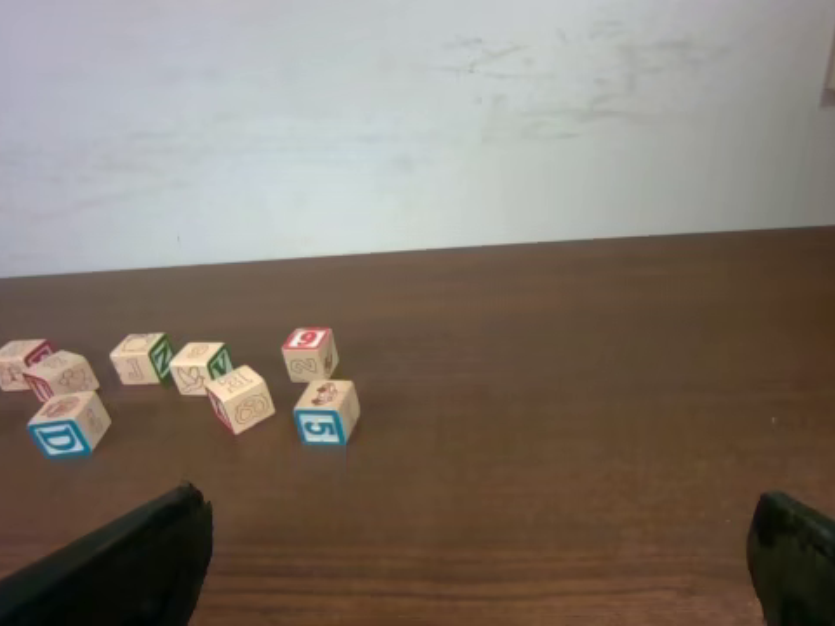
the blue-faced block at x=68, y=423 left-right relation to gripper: Left.
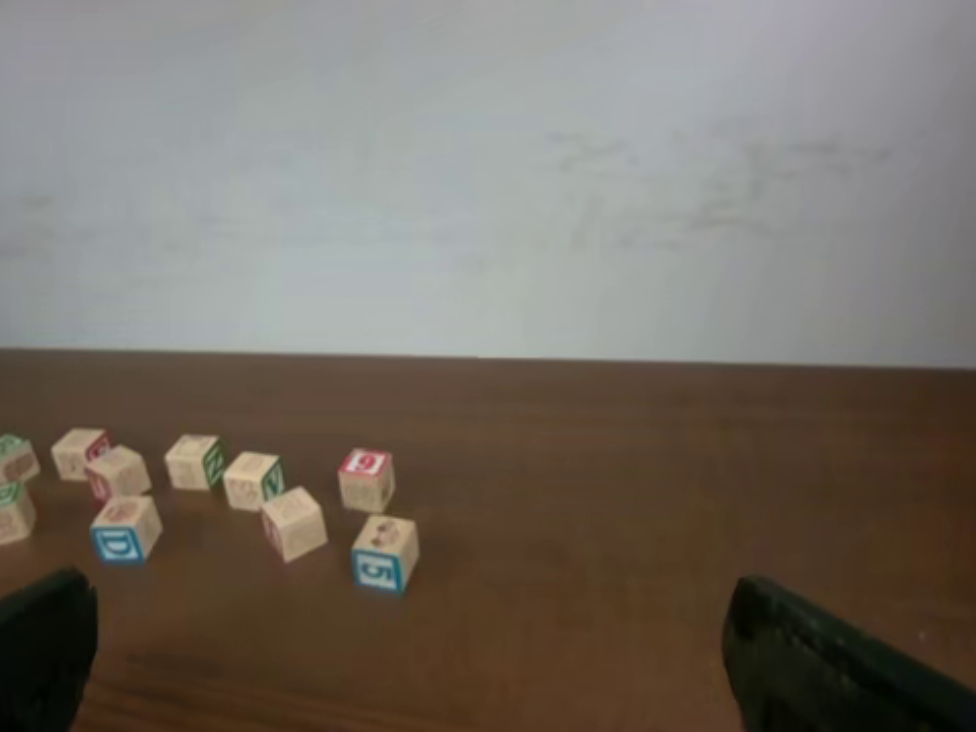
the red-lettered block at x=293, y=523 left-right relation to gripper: Left.
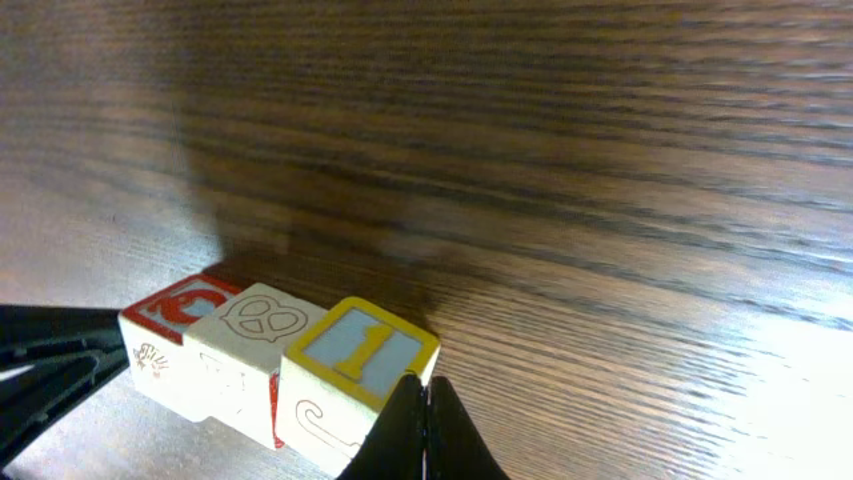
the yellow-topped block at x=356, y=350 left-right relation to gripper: Left.
